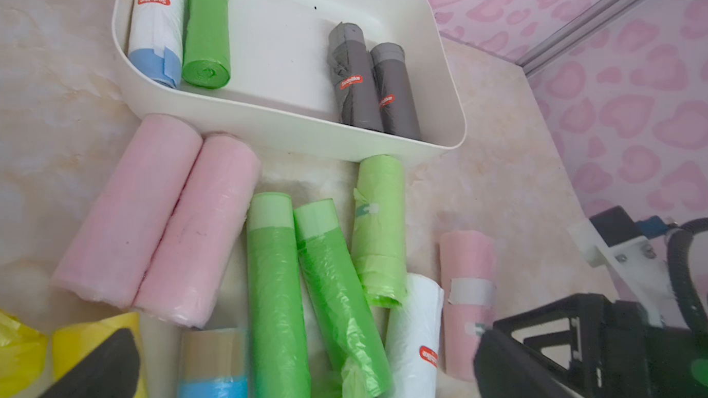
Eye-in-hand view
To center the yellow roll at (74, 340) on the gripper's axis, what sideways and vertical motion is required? It's 12.9 cm to the left and 8.6 cm down.
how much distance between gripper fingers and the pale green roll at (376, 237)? It's 22.8 cm.
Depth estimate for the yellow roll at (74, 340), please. Close to 19.2 cm.
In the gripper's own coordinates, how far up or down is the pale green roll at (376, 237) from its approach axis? It's 11.8 cm down in the gripper's frame.
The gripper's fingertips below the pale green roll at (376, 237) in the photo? Yes.
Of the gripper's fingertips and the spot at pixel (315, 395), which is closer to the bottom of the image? The spot at pixel (315, 395) is nearer the bottom of the image than the gripper's fingertips.
